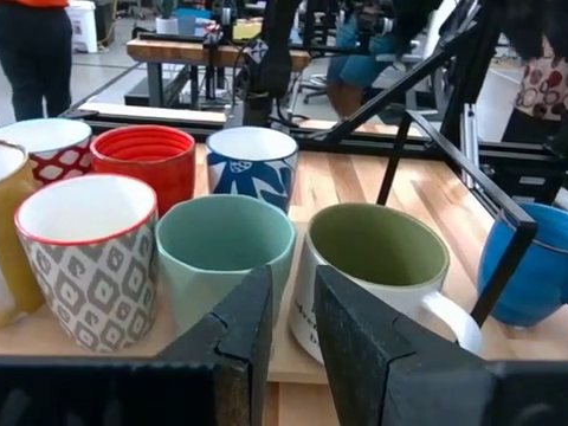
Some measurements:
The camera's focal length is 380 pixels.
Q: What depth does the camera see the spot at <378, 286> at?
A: 22.5cm.
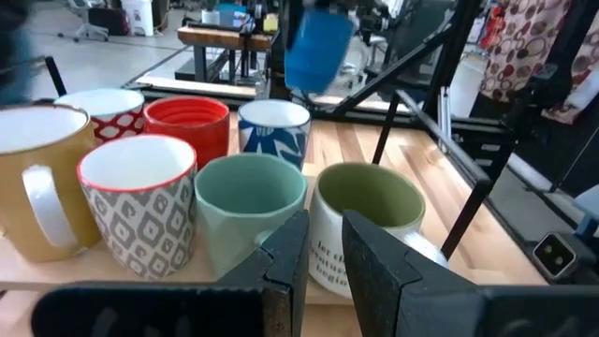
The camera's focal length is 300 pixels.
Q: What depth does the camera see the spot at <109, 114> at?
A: 30.2cm.
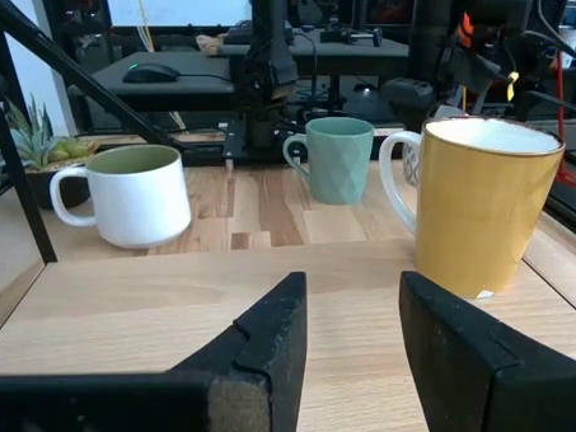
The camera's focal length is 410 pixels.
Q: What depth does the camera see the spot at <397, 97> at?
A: 47.0cm.
